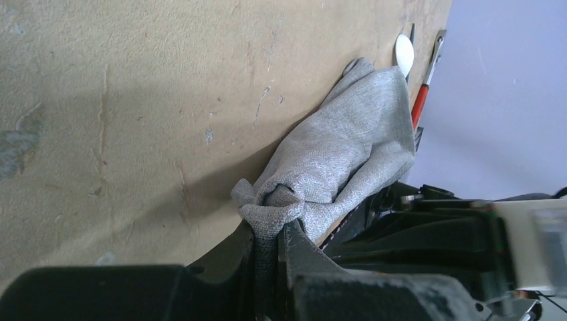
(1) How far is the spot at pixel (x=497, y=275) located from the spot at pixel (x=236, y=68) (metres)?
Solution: 0.216 m.
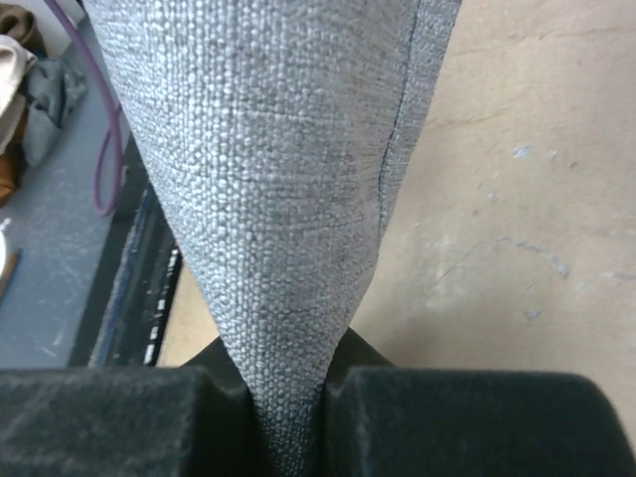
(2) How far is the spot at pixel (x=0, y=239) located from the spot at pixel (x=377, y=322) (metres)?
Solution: 0.539 m.
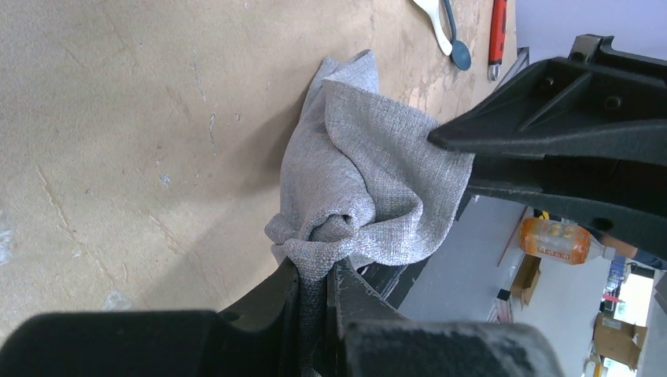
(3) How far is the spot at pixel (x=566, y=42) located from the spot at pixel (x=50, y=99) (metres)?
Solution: 0.807 m.
